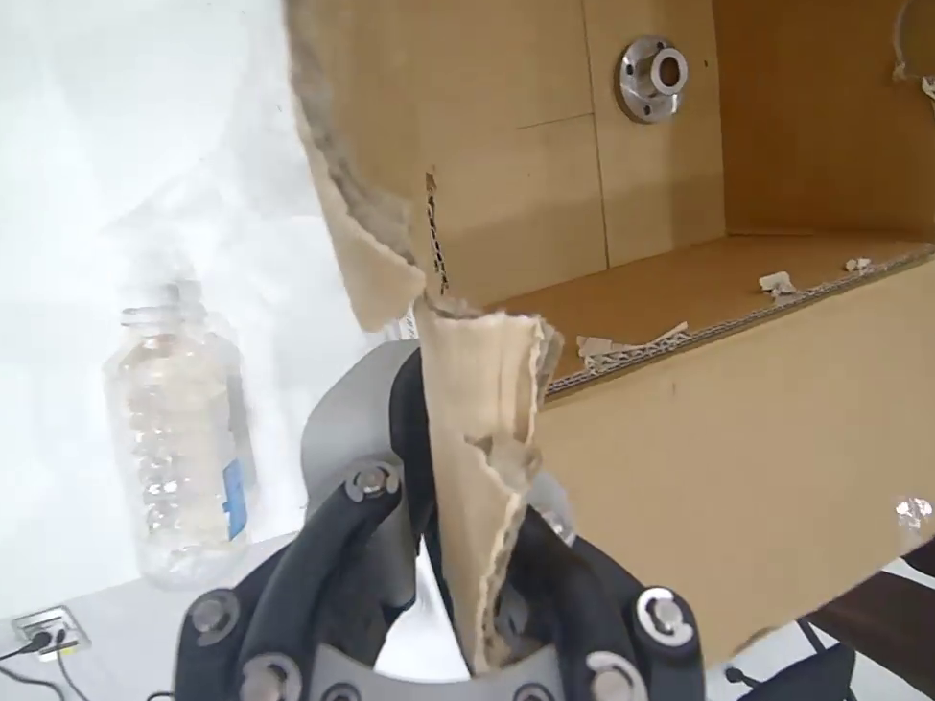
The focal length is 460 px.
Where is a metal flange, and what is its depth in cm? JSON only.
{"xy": [655, 80], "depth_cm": 30.5}
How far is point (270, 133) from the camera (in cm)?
27.4
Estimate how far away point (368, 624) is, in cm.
8.7
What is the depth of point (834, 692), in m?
1.12
